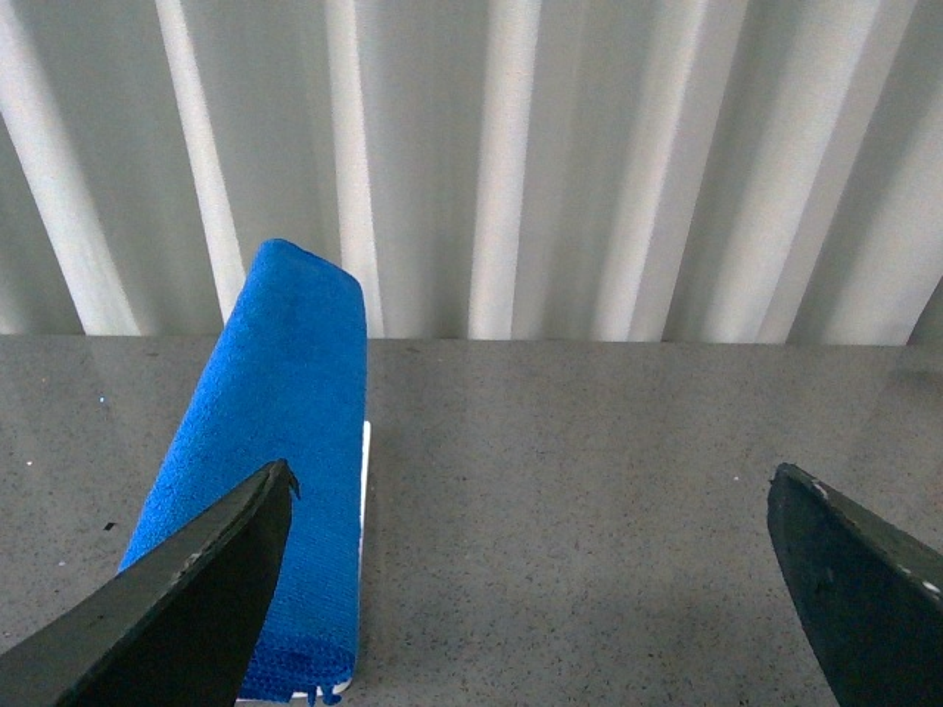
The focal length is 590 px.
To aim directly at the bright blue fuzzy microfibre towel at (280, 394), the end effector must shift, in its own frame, down.
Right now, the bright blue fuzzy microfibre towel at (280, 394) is 25.3 centimetres from the gripper tips.
